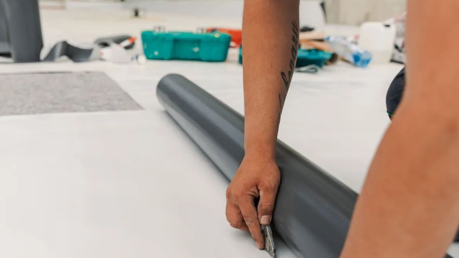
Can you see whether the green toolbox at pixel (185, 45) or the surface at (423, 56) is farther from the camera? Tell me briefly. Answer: The farther one is the green toolbox at pixel (185, 45).
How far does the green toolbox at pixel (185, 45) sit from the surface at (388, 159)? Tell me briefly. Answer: Close to 248.2 centimeters.
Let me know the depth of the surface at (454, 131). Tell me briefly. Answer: Approximately 59.6 centimeters.
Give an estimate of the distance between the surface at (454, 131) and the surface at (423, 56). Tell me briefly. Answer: It's about 7.5 centimeters.
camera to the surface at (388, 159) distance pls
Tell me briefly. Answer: Its depth is about 63.6 centimeters.
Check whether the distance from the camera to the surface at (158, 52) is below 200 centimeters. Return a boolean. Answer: false
